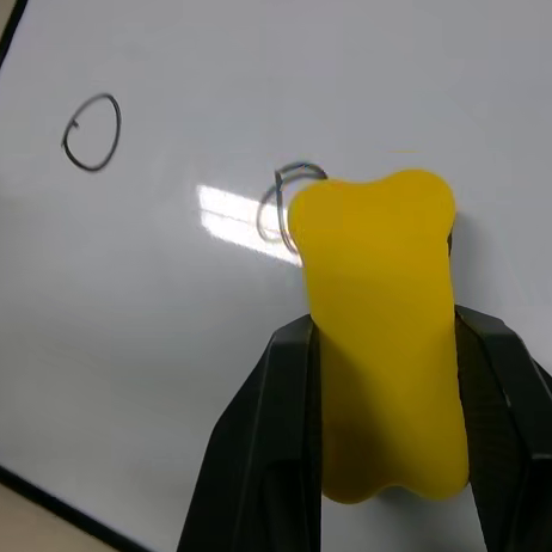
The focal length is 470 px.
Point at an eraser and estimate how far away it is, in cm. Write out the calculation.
Position in the image: (379, 336)
Endpoints: (369, 182), (386, 488)
Span in pixels = √((386 − 369)² + (488 − 182)²) = 306 px
True span ≈ 6.1 cm
Depth = focal length × true span / span in pixels = 470 × 6.1 / 306 = 9.4 cm
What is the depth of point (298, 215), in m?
0.097
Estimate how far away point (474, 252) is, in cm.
11.5
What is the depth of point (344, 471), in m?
0.090
